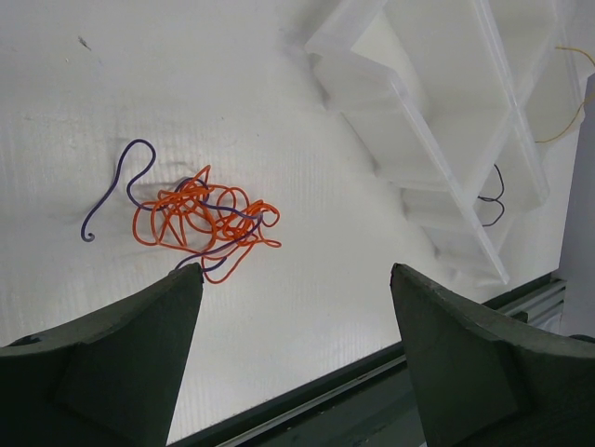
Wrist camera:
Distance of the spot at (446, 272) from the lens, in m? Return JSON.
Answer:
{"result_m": 0.467}
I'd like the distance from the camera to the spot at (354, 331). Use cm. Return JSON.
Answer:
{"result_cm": 37.5}
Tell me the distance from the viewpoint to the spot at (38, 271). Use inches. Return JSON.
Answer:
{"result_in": 7.9}
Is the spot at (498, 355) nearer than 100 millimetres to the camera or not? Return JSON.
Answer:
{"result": true}
